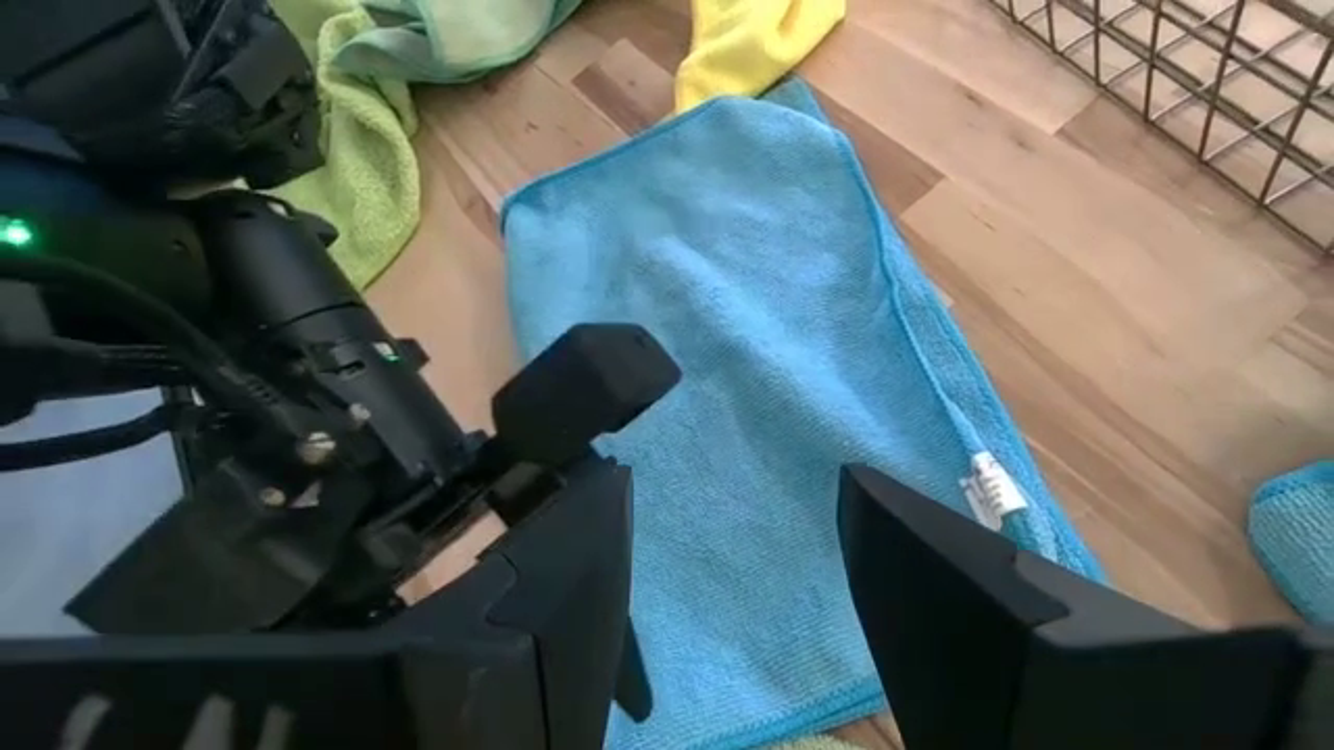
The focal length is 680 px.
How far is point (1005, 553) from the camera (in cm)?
7.4
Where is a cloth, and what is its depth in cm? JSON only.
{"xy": [1289, 523], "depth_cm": 21.4}
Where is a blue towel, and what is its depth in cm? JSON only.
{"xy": [711, 236], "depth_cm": 33.5}
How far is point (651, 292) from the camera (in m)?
0.334
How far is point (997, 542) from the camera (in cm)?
7.7
